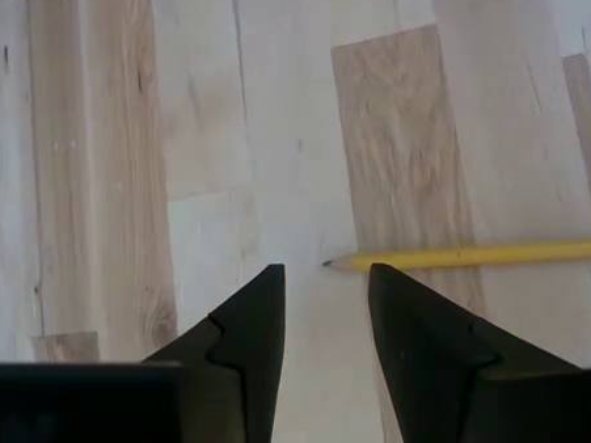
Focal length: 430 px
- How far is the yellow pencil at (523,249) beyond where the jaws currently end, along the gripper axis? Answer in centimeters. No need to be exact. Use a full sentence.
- Projected onto the approach axis, the distance from the fingertips to the yellow pencil at (523,249) comes to 5 cm.
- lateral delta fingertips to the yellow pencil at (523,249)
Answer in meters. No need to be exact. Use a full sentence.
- The lateral shift required before the jaws line up with the yellow pencil at (523,249) is 0.08 m right.
